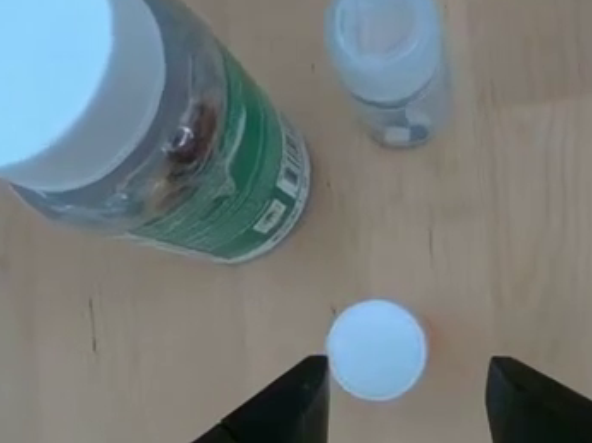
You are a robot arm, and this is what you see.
For the small white bottle at (x=382, y=23) to have a smaller x coordinate than the white cap at (x=29, y=55), which way must the x-axis increase across the image: left or right?
Left.
Would 'it's to the left of the small white bottle at (x=382, y=23)' be a correct hint for locating the white cap at (x=29, y=55) in this photo?
Yes.
